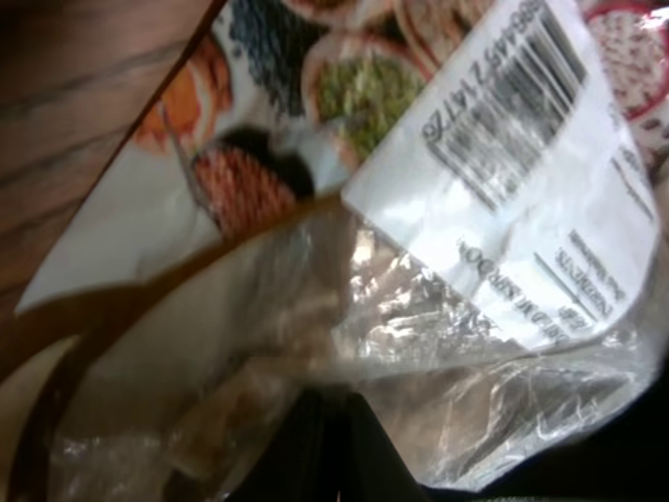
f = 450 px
- lens-to-pixel (82, 437) distance: 8 centimeters.
- farther from viewpoint pixel (87, 423) vs pixel (459, 384): Pixel (459, 384).
- pixel (580, 310) depth value: 13 centimeters.
- pixel (510, 239) z distance from camera: 12 centimeters.
- measured distance pixel (459, 384) to pixel (82, 437): 8 centimeters.
- depth at pixel (121, 343): 9 centimeters.
